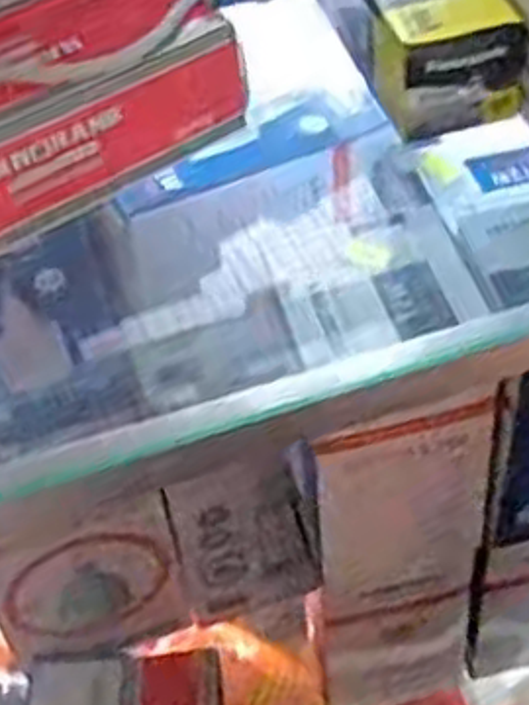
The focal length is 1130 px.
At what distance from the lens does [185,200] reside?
1.834ft

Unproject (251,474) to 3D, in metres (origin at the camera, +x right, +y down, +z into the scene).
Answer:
(-0.007, 0.070, 0.662)

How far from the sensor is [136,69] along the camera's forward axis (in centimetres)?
42.6

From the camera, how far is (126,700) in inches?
26.08

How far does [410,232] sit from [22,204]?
17.1cm

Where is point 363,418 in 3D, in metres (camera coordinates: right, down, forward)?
(0.056, 0.037, 0.640)

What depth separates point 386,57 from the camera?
44.0 cm

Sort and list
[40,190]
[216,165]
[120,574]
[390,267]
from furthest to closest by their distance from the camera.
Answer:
[120,574] → [216,165] → [390,267] → [40,190]

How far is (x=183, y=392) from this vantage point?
0.602 metres

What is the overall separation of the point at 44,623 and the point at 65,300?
0.210 m

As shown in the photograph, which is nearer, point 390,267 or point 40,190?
point 40,190

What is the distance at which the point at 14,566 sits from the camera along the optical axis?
65.8 cm

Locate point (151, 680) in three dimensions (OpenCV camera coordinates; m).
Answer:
(-0.062, 0.185, 0.664)

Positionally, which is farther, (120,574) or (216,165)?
(120,574)

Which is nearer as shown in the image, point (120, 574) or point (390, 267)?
point (390, 267)

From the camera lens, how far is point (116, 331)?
23.07 inches

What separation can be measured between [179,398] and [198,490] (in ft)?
0.262

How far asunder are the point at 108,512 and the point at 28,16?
316mm

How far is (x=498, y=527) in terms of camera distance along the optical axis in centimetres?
56.0

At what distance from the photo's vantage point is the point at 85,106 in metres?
0.415

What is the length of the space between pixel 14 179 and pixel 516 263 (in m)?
0.211

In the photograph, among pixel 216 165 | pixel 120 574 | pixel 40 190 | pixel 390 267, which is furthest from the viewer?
pixel 120 574

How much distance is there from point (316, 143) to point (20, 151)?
204 millimetres
